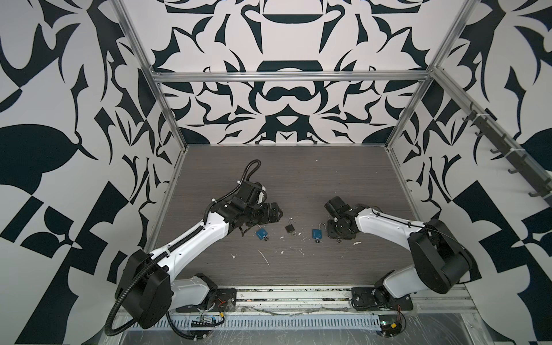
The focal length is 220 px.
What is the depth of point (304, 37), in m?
0.853
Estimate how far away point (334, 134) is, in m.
1.240
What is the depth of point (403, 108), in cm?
111.5
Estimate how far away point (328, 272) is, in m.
0.818
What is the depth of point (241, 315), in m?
0.726
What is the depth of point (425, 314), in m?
0.731
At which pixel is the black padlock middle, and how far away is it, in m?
(289, 228), 0.926 m
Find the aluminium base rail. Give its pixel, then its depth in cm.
(458, 300), 77.1 cm
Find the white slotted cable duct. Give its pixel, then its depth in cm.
(343, 322), 72.1 cm
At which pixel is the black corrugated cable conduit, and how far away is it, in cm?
(251, 162), 66.0 cm
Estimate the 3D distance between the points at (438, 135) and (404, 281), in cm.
65.2
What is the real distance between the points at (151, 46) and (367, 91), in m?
0.956
